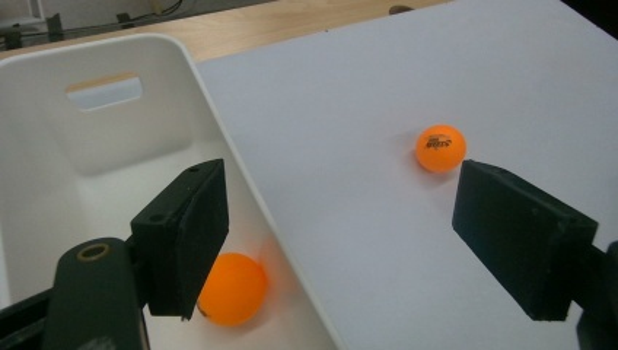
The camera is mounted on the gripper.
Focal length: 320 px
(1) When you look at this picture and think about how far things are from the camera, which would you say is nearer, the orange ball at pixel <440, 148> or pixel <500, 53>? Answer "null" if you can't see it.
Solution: the orange ball at pixel <440, 148>
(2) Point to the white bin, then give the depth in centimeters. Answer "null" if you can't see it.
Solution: <88, 153>, 21.9 cm
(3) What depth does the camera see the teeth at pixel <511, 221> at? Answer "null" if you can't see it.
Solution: null
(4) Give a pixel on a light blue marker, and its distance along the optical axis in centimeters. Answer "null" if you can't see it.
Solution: null
